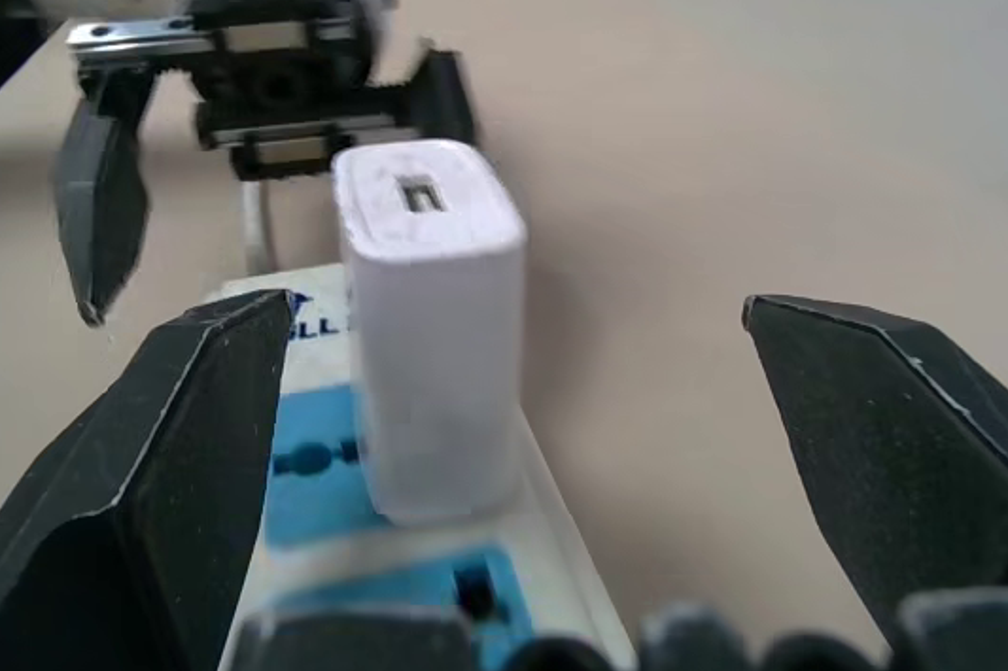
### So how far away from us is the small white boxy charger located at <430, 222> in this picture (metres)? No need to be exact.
0.11

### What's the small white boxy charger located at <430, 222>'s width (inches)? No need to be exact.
1

